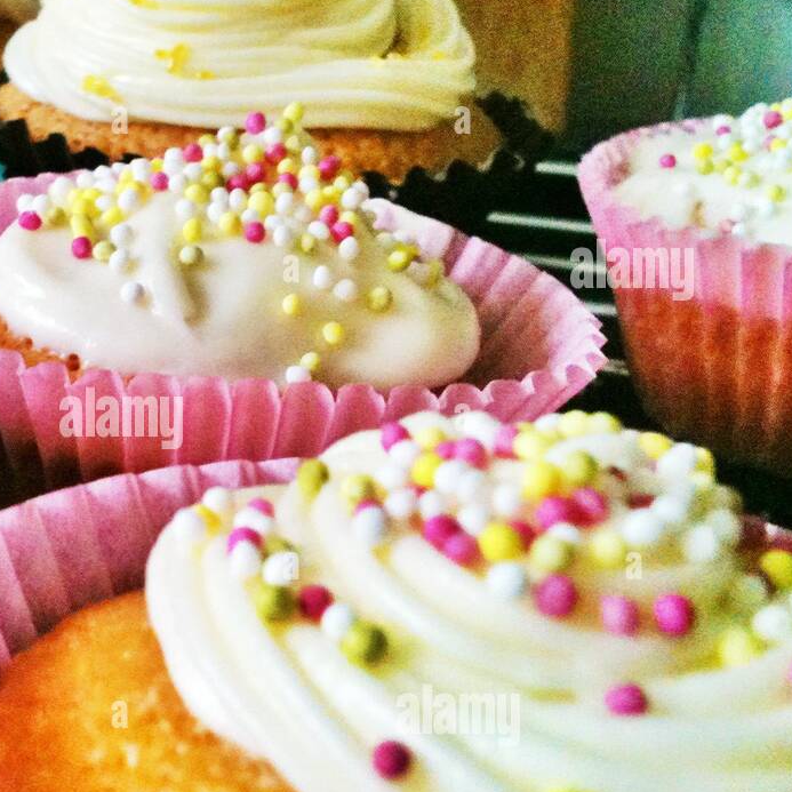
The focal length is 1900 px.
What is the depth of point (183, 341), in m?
0.175
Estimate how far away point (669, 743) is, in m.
0.130
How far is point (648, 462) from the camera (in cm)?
14.4
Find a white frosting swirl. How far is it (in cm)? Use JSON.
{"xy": [231, 270], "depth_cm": 17.9}
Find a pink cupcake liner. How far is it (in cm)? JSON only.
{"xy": [224, 407], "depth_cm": 17.2}
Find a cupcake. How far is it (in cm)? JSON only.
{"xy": [224, 305], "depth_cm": 17.7}
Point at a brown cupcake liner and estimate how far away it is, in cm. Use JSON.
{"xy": [417, 190], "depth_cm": 22.2}
